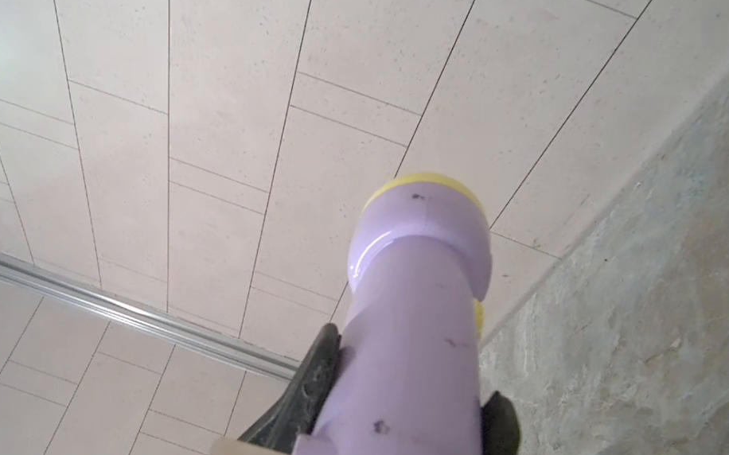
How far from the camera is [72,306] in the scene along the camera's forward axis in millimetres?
835

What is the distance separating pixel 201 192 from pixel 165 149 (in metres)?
0.065

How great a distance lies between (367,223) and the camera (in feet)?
0.602

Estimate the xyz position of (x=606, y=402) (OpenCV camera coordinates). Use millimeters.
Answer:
(193, 136, 451)

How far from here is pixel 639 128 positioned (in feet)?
1.684

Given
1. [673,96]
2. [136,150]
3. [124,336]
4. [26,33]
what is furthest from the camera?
[124,336]

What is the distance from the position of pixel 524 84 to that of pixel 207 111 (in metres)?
0.315

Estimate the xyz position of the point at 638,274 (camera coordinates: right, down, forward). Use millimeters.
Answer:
(220, 41, 472)

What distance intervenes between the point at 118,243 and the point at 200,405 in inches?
10.76

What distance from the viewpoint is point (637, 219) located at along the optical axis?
505 mm

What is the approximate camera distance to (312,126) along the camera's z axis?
56.5 centimetres

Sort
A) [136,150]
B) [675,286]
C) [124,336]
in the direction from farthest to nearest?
[124,336] → [136,150] → [675,286]

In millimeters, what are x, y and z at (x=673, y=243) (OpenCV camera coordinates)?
(232, 16, 448)

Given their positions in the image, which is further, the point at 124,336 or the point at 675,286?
the point at 124,336

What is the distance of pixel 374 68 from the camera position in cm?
51.6

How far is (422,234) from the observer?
17.4cm

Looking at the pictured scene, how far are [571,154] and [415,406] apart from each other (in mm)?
475

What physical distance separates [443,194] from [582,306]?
0.402 meters

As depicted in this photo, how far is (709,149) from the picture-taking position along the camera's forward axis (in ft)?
1.480

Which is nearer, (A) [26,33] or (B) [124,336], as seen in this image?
(A) [26,33]

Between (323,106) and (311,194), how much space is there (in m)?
0.109

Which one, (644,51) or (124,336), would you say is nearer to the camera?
(644,51)

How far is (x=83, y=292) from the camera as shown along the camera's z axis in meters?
0.835
